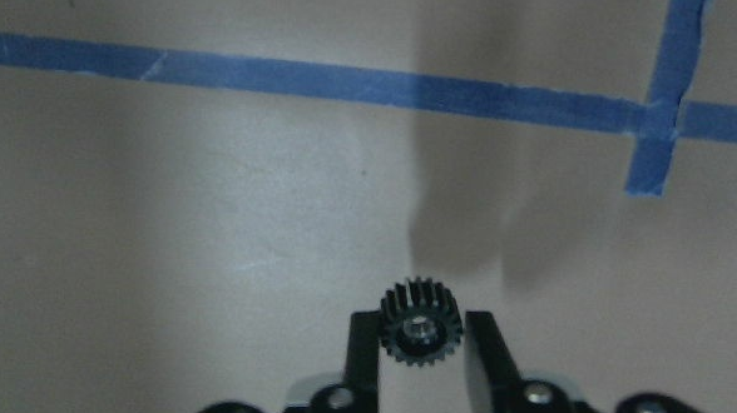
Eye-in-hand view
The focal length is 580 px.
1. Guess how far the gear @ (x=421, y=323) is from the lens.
~0.156 m.
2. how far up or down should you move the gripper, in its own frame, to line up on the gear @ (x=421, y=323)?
0.008 m up.
